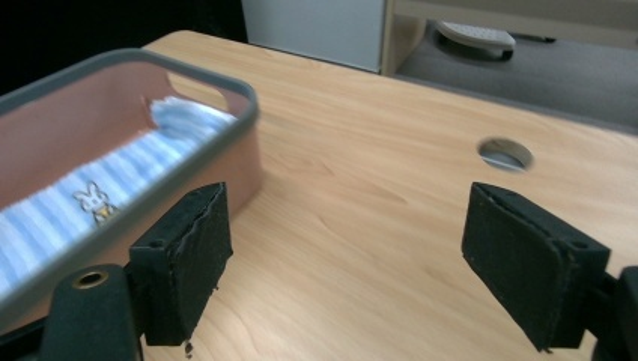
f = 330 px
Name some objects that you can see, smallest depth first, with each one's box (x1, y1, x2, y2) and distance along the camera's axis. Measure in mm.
blue striped towel: [0, 96, 236, 299], 247 mm
gray cabinet: [242, 0, 385, 72], 1397 mm
office chair base: [435, 21, 516, 60], 1548 mm

